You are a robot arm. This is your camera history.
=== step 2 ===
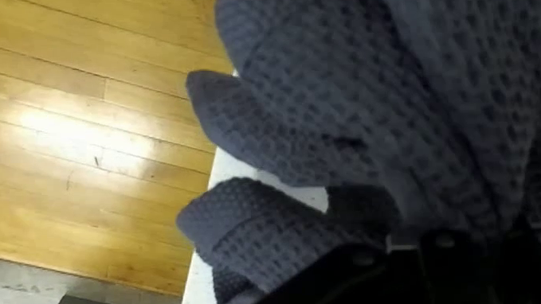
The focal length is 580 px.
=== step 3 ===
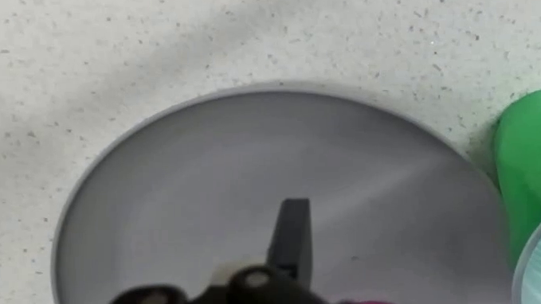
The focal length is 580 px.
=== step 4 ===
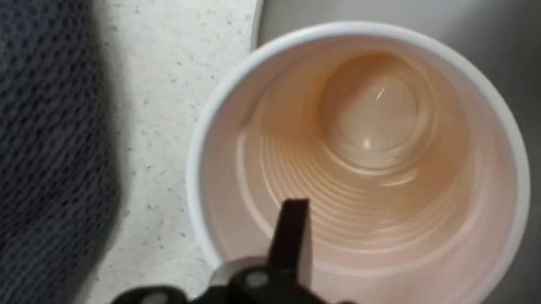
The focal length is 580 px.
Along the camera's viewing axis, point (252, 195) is 0.21 metres out.
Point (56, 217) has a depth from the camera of 0.28 metres.
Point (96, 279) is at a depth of 0.32 metres.
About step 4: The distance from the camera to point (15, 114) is 0.25 metres.
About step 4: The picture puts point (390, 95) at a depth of 0.25 metres.
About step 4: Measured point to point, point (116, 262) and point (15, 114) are 0.10 metres apart.
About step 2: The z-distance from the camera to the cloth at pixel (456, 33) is 0.12 metres.
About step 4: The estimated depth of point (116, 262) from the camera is 0.32 metres.
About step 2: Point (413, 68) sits 0.13 metres from the camera.
